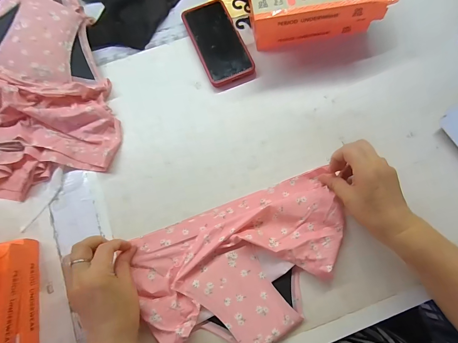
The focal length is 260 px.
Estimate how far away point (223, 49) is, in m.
0.440
